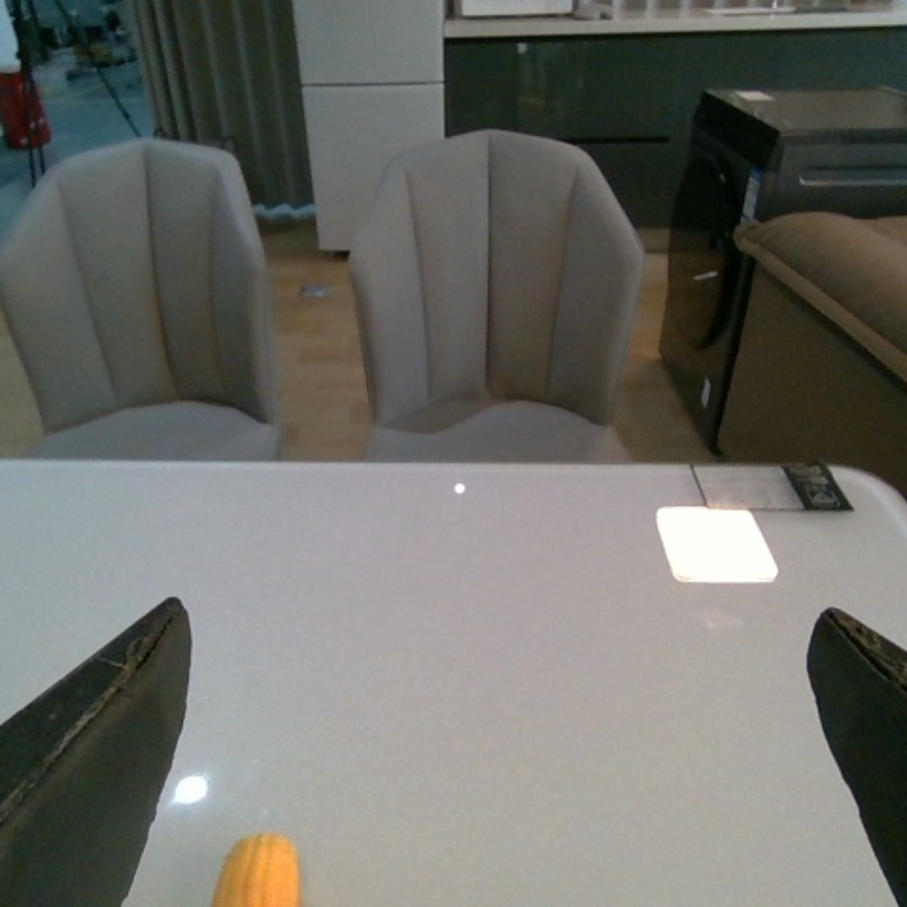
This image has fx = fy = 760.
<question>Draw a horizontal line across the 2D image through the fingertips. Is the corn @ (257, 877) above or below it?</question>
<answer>below</answer>
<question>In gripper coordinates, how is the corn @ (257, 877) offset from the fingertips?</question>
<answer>left: 9.7 cm, then down: 29.1 cm, then forward: 13.9 cm</answer>
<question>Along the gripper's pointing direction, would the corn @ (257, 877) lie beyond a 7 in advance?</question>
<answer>no</answer>
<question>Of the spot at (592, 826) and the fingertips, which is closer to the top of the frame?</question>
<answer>the fingertips</answer>
